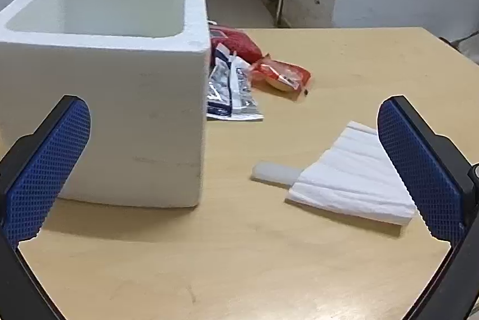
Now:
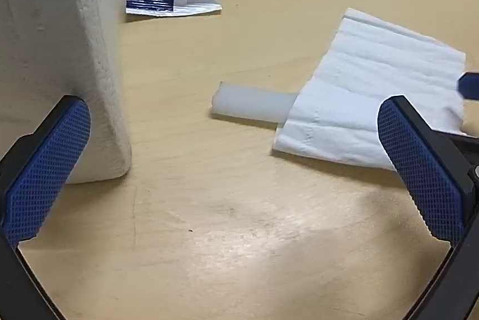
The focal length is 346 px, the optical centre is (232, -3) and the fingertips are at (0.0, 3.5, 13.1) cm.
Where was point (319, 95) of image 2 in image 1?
[319, 171]
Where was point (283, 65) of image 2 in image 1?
[301, 154]
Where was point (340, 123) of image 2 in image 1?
[329, 185]
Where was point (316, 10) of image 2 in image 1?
[329, 122]
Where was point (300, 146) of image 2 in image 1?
[302, 197]
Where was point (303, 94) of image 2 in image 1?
[309, 169]
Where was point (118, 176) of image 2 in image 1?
[192, 205]
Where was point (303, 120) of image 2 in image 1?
[306, 183]
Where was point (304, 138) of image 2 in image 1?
[305, 193]
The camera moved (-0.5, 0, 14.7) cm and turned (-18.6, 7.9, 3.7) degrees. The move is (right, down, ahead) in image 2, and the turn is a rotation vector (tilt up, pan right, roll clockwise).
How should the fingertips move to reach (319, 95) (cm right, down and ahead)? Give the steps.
Same point in image 1: (319, 171)
Lens distortion: too large to triangulate
Depth ≈ 20.0 cm
Right of the camera ≈ 5.3 cm
Down from the camera ≈ 5.9 cm
From the fingertips = (right, down, depth) - fingertips = (5.3, 5.9, 20.0) - (0.0, 3.5, 13.1) = (5.3, 2.4, 6.9) cm
Is that point where the fingertips would close? no
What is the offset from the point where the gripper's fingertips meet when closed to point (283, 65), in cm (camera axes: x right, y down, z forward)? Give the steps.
Same point in image 1: (301, 154)
Lens distortion: too large to triangulate
Depth ≈ 23.7 cm
Right of the camera = (x - centre x) · depth / focal length = (283 - 232) · 23.7 / 346 = 3.5 cm
Down from the camera = (y - centre y) · depth / focal length = (65 - (-3)) · 23.7 / 346 = 4.7 cm
From the fingertips = (right, down, depth) - fingertips = (3.5, 4.7, 23.7) - (0.0, 3.5, 13.1) = (3.5, 1.2, 10.6) cm
Is that point where the fingertips would close? no
